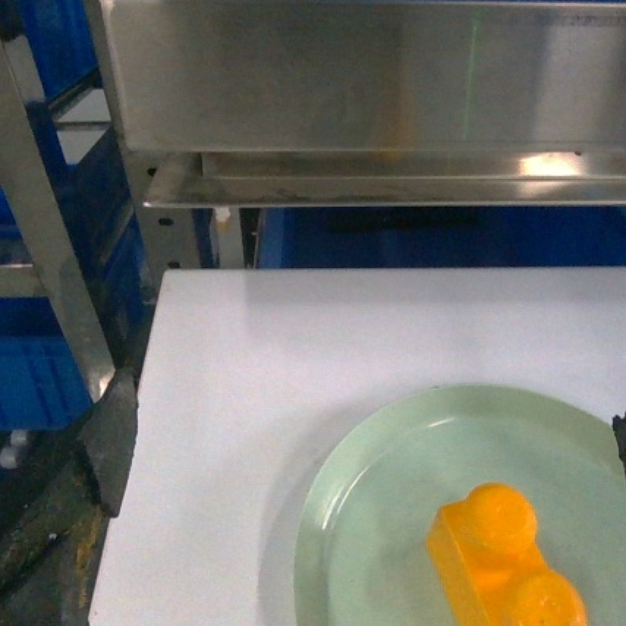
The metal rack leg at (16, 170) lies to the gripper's left.
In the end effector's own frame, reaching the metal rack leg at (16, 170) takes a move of 23cm left, 7cm down and 34cm forward.
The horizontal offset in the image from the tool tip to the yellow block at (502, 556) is 6cm right.
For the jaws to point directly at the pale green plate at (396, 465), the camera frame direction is down.
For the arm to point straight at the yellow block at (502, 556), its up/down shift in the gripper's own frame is 12cm down.
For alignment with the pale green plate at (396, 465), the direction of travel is right.
